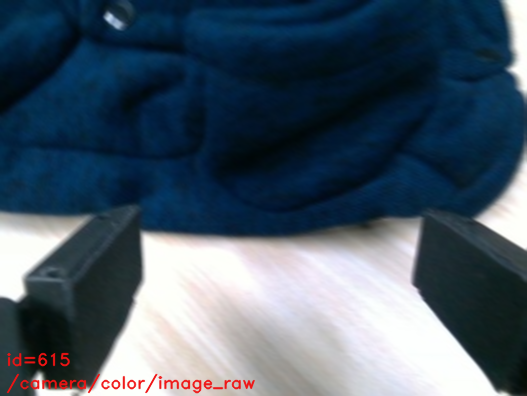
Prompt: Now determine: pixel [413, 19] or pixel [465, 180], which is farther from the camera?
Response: pixel [465, 180]

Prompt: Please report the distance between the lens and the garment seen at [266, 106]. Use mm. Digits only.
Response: 133

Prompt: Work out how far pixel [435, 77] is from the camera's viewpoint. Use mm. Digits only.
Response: 145

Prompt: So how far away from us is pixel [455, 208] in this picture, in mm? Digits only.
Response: 154

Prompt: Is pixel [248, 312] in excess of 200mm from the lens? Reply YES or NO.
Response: NO

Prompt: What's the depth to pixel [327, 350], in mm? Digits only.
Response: 138

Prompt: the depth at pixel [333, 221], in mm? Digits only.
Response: 152

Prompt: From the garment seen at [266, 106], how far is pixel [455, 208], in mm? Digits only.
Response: 91

